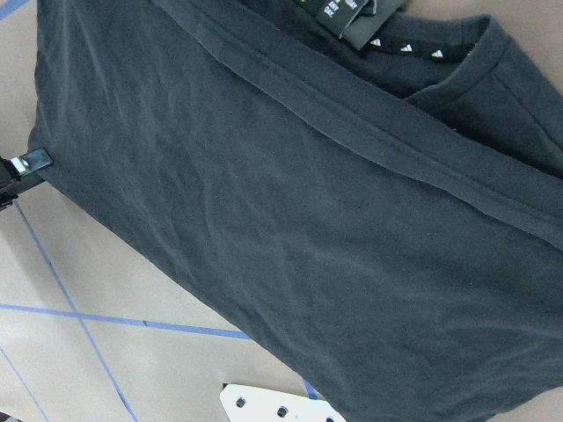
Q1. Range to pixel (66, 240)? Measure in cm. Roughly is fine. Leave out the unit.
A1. 55

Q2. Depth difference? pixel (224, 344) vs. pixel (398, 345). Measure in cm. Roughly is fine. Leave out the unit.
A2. 14

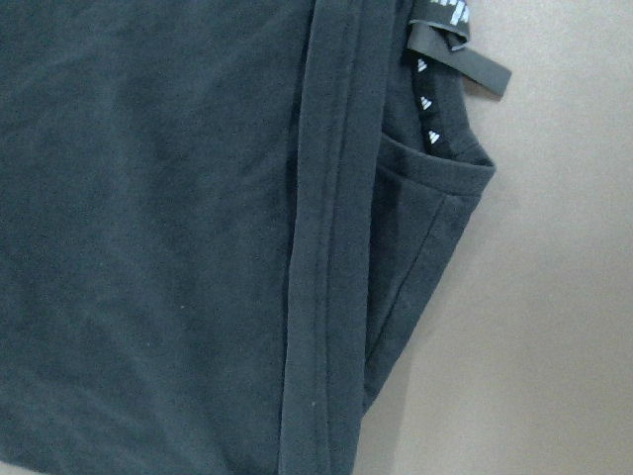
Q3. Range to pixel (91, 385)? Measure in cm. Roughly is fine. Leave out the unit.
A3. 23

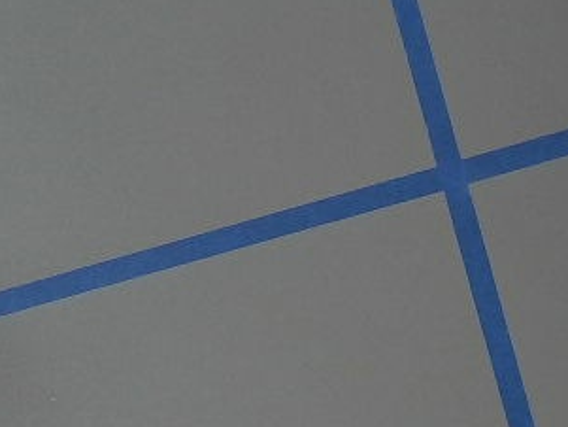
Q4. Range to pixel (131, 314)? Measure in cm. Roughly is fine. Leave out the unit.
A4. 36

